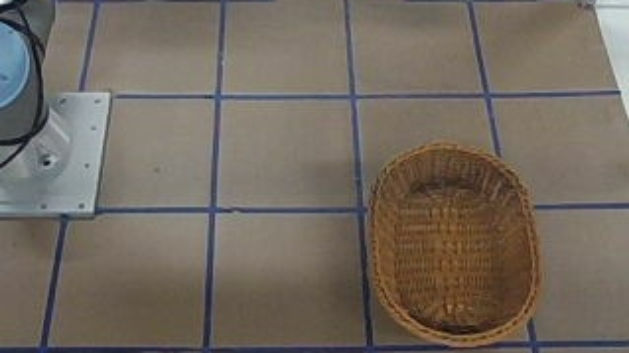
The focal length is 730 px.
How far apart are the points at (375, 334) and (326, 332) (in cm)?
7.3
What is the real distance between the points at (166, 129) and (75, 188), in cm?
19.0
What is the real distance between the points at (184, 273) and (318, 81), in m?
0.444
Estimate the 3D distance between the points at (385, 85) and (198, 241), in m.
0.453
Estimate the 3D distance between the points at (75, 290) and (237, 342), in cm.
26.4
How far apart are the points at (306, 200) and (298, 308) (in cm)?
19.5
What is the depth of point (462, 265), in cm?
110.7
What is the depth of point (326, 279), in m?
1.117
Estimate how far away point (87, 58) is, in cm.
134.6
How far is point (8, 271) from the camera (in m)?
1.128
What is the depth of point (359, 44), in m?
1.351
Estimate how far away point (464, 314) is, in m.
1.069
